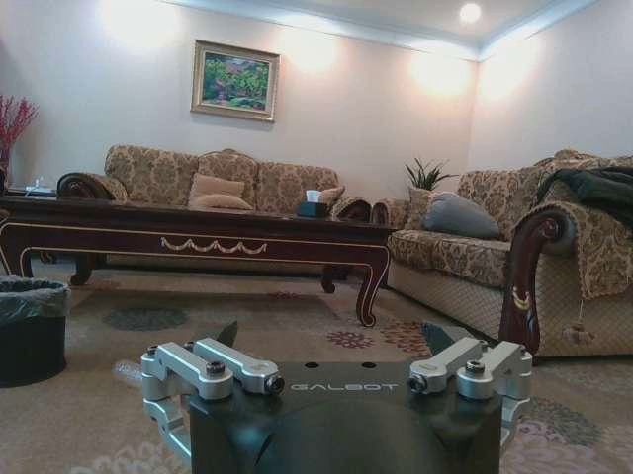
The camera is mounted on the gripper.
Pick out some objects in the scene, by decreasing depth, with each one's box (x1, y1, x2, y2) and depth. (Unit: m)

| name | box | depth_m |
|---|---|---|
| green potted plant | [406, 158, 458, 191] | 4.182 |
| framed painting | [191, 40, 280, 121] | 3.702 |
| beige pillow | [189, 173, 245, 203] | 3.366 |
| patterned sofa | [57, 145, 371, 273] | 3.293 |
| beige pillow | [319, 186, 345, 208] | 3.223 |
| beige pillow | [189, 194, 253, 210] | 2.881 |
| beige pillow | [405, 188, 433, 230] | 2.822 |
| gray pillow | [421, 193, 500, 239] | 2.462 |
| tissue box | [297, 201, 328, 218] | 2.110 |
| dark wooden coffee table | [0, 197, 394, 326] | 1.591 |
| patterned sofa | [372, 150, 633, 356] | 1.544 |
| dark jacket | [537, 167, 633, 228] | 1.418 |
| clear plastic bottle | [113, 359, 142, 388] | 1.136 |
| black trash can | [0, 276, 70, 387] | 1.080 |

